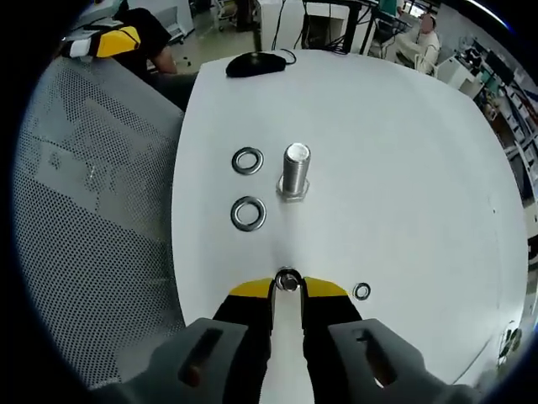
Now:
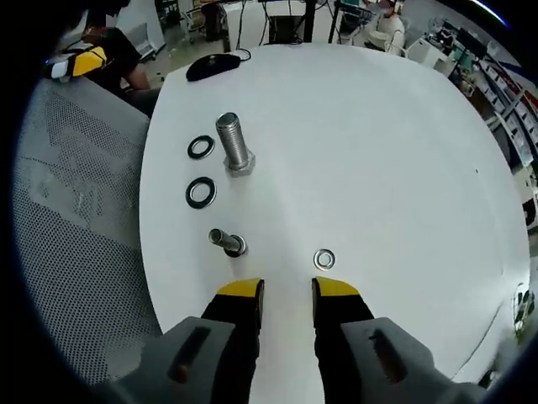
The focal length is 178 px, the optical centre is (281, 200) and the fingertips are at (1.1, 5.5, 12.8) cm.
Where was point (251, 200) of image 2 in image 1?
[301, 228]
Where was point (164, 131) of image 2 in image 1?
[202, 132]
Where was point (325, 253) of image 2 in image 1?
[363, 287]
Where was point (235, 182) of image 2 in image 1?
[286, 208]
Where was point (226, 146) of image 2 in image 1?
[288, 176]
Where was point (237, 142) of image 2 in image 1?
[301, 175]
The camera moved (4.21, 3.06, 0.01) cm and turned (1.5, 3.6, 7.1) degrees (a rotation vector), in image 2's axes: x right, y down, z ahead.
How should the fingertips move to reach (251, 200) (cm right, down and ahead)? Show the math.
Same point in image 1: (301, 228)
Lens distortion: small
Without the rotation = (301, 228) rotated by (-1.5, -3.6, -7.1) degrees = (293, 231)
Disparity in x = 293 - 251 = 42 px
Pixels from centre = 293 - 281 = 12 px
Depth = (focal length × move right - pixels from centre × move ahead) / disparity = (178 × 4.21 - 12 × 0.01) / 42 = (749.38 - 0.12) / 42 = 749.26 / 42 = 17.8 cm
Right of the camera = (x - centre x) × depth / focal length = (251 - 281) × 17.8 / 178 = -3.0 cm
Down from the camera = (y - centre y) × depth / focal length = (200 - 200) × 17.8 / 178 = 0.0 cm
From the fingertips = (right, down, depth) - fingertips = (-3.0, 0.0, 17.8) - (1.1, 5.5, 12.8) = (-4.1, -5.5, 5.0) cm
Between the fingers? no
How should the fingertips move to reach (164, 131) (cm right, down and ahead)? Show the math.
Same point in image 1: (202, 132)
Lens distortion: too large to triangulate
Depth ≈ 20.9 cm
Right of the camera ≈ -17.4 cm
Down from the camera ≈ -10.2 cm
From the fingertips = (right, down, depth) - fingertips = (-17.4, -10.2, 20.9) - (1.1, 5.5, 12.8) = (-18.5, -15.7, 8.1) cm
Between the fingers? no
